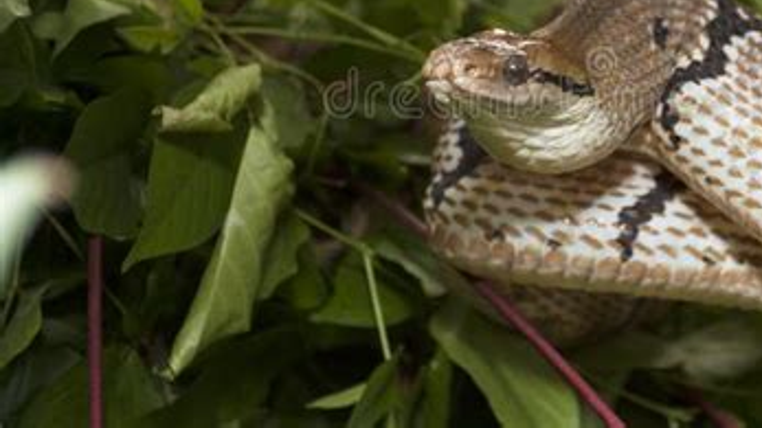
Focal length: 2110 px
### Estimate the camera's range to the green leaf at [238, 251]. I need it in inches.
Around 20.0in.

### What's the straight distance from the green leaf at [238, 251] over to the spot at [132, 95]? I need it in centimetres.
Around 4.5cm.

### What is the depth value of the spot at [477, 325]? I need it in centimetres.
Around 54.7cm.

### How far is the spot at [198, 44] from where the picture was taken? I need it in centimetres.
Around 55.9cm.

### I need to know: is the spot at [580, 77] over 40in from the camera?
No.

